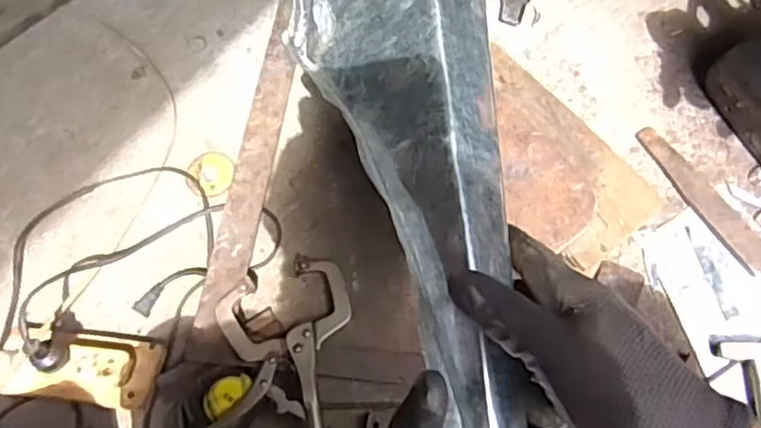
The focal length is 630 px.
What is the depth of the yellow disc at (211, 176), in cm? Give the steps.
Opposite edges: (211, 151), (211, 200)
Physical span ≈ 6.9 cm
Apparent span = 200 − 151 = 49 px
Depth = focal length × physical span / apparent span = 630 × 6.9 / 49 = 88.7 cm
